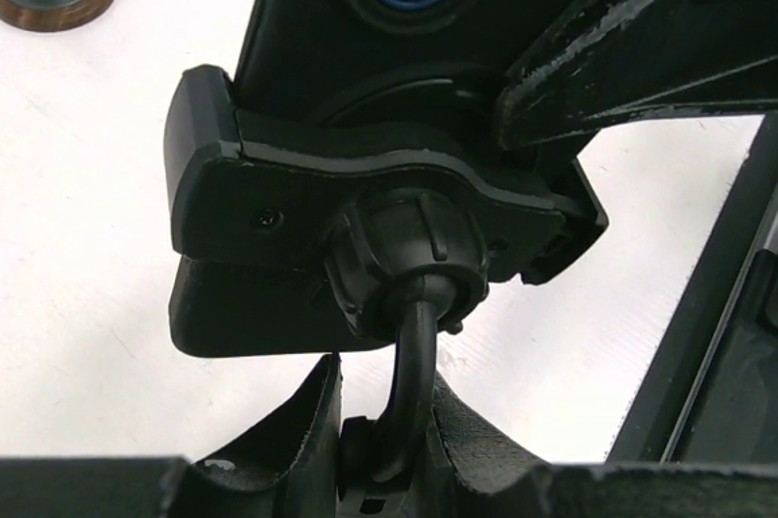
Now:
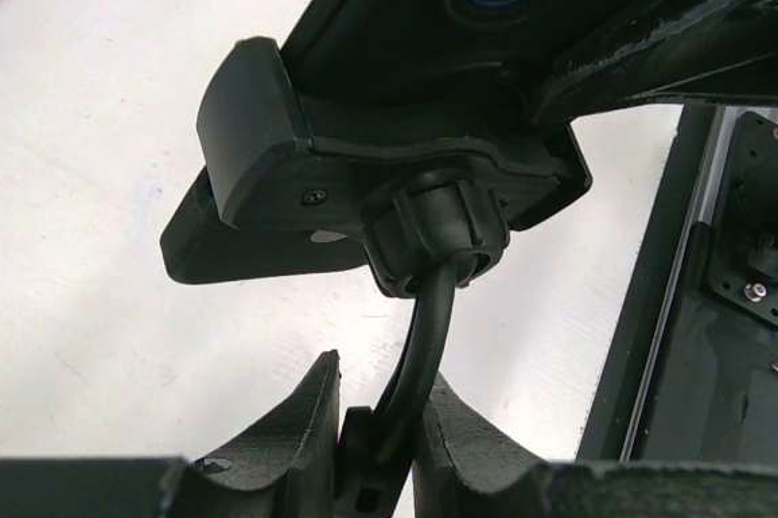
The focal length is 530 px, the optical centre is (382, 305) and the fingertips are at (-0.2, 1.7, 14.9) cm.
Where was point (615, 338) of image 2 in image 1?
[654, 364]
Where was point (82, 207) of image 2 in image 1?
[149, 201]
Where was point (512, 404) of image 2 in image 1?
[534, 421]
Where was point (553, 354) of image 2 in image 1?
[583, 374]
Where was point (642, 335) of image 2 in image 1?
[688, 363]
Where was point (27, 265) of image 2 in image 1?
[96, 249]
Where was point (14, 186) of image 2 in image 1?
[95, 180]
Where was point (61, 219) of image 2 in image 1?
[129, 211]
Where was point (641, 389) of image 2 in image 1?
[680, 420]
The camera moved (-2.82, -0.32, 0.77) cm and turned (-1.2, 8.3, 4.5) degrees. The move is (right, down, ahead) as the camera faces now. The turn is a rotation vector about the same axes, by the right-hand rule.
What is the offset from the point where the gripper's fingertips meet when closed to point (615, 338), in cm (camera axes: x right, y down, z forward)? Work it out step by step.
Match in image 1: (654, 364)
Lens distortion: small
Without the rotation = (654, 364) rotated by (1.2, -8.3, -4.5) degrees = (566, 332)
Disparity in x = 566 − 615 = -49 px
Pixels from centre = 566 − 382 = 184 px
Depth = (focal length × move right − pixels from centre × move ahead) / disparity = (530 × (-2.82) − 184 × 0.77) / (-49) = (-1494.6 − 141.68) / (-49) = -1636.28 / (-49) = 33.4 cm
Right of the camera = (x − centre x) × depth / focal length = (615 − 382) × 33.4 / 530 = 14.7 cm
Down from the camera = (y − centre y) × depth / focal length = (338 − 305) × 33.4 / 530 = 2.1 cm
Offset = (right, down, depth) − fingertips = (14.7, 2.1, 33.4) − (-0.2, 1.7, 14.9) = (14.9, 0.4, 18.5) cm
Between the fingers? no
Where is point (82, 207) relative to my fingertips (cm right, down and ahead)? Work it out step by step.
Match in image 1: (149, 201)
Lens distortion: small
Without the rotation = (149, 201) rotated by (1.2, -8.3, -4.5) degrees = (40, 204)
Disparity in x = 40 − 82 = -42 px
Pixels from centre = 40 − 382 = -342 px
Depth = (focal length × move right − pixels from centre × move ahead) / disparity = (530 × (-2.82) − (-342) × 0.77) / (-42) = (-1494.6 − (-263.34)) / (-42) = -1231.26 / (-42) = 29.3 cm
Right of the camera ≈ -16.8 cm
Down from the camera ≈ -5.5 cm
Offset = (right, down, depth) − fingertips = (-16.8, -5.5, 29.3) − (-0.2, 1.7, 14.9) = (-16.6, -7.2, 14.4) cm
Between the fingers? no
